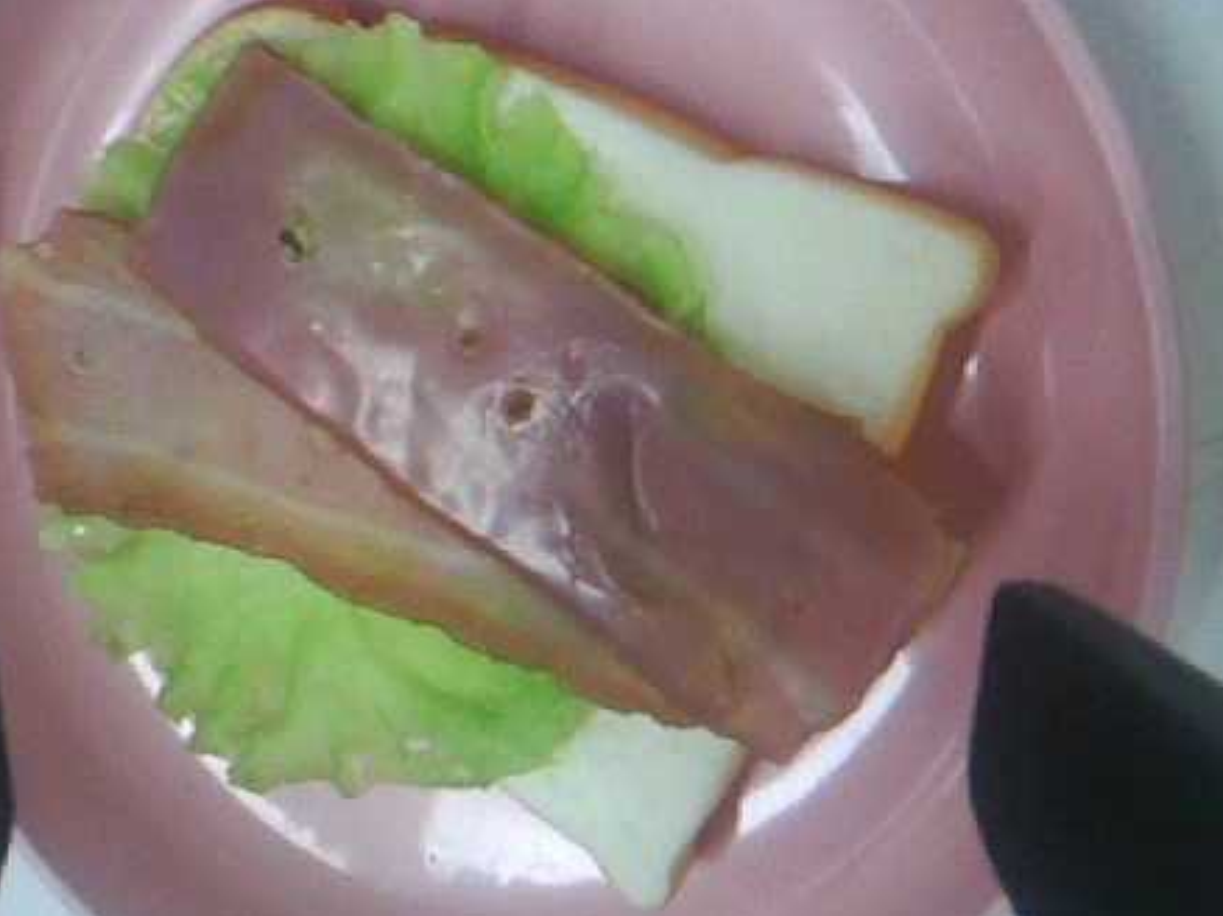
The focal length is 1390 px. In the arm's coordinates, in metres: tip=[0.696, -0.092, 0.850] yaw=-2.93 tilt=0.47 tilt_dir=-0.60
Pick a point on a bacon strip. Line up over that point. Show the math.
Bacon strip: at (738, 548)
Going straight down, the gripper lands at: (628, 566)
Error right in the picture ~ 0.015 m
Error up in the picture ~ 0.003 m
Picture right, in the arm's axes = (cos(yaw), sin(yaw)) = (cos(-2.93), sin(-2.93)) = (-0.978, -0.210)
Picture up, in the arm's axes = (-sin(yaw), cos(yaw)) = (0.210, -0.978)
Move = error right * picture right + error up * picture up = 0.015 * (-0.978, -0.210) + 0.003 * (0.210, -0.978) = (-0.014, -0.006) m
New position = tip + move = (0.696, -0.092) + (-0.014, -0.006) = (0.682, -0.098) m
Distance to move = sqrt((-0.014)**2 + (-0.006)**2) = 0.015 m
Lined up already (within 0.02 m)? 0.015 < 0.02, so yes
